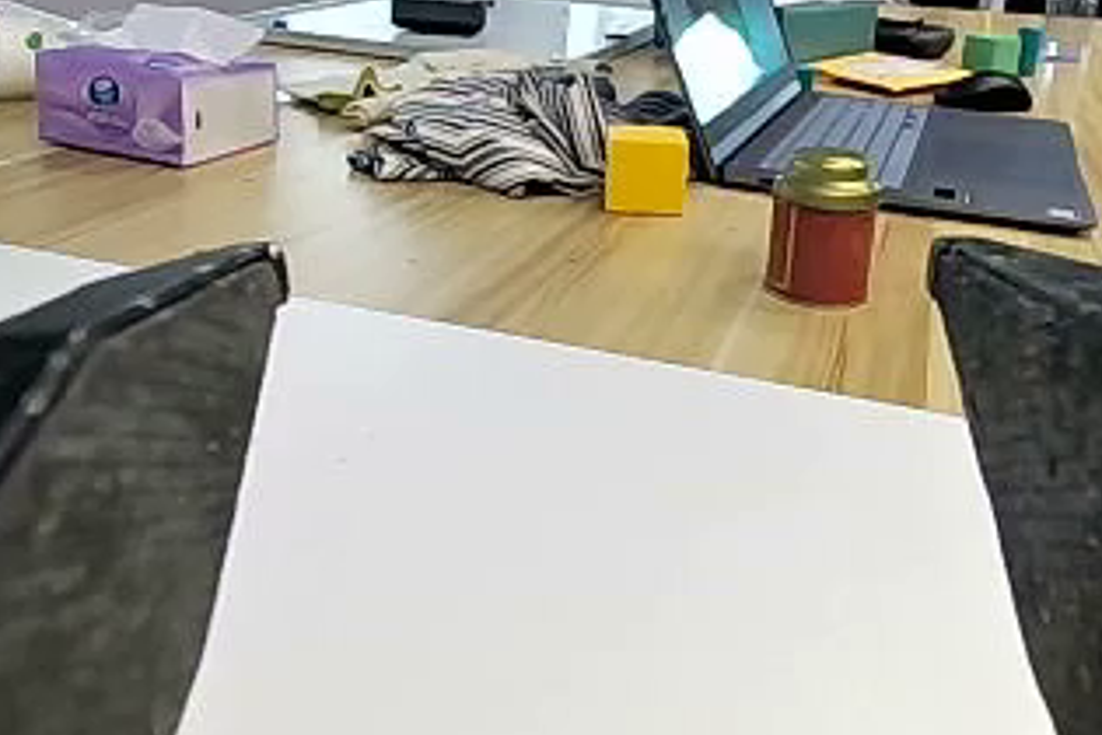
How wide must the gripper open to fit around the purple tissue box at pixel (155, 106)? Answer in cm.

6.7 centimetres

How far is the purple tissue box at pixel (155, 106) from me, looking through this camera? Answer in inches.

26.6 inches

